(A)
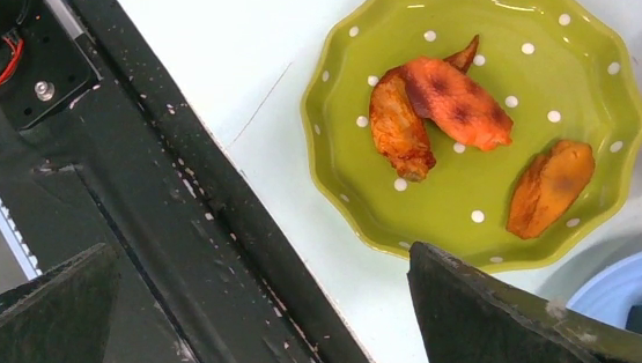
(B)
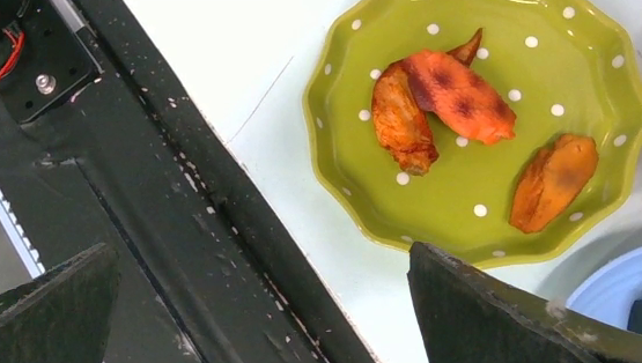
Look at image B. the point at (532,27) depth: 33 centimeters
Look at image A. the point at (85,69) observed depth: 34 centimeters
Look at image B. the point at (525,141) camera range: 32 centimeters
